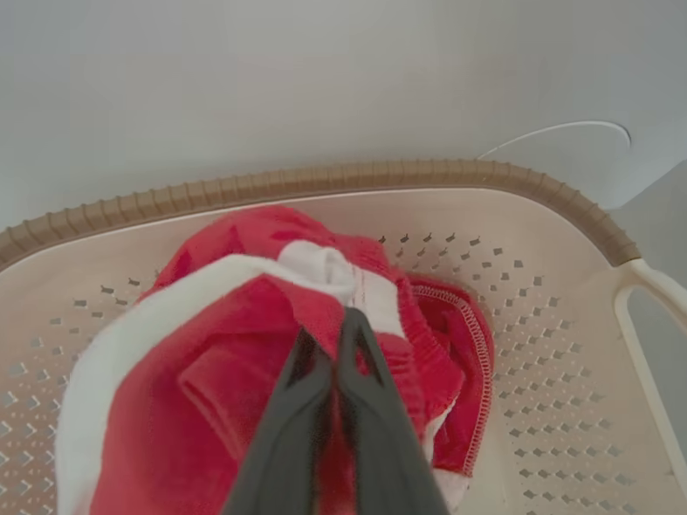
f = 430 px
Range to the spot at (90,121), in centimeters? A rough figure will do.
14 centimeters.
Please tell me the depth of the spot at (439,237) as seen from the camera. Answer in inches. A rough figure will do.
7 inches.
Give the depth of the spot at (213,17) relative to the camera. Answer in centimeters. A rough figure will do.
11 centimeters.
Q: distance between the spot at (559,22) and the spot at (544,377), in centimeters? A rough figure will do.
14 centimeters.
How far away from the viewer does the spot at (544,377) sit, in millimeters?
190 millimeters.
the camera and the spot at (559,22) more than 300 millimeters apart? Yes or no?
No.
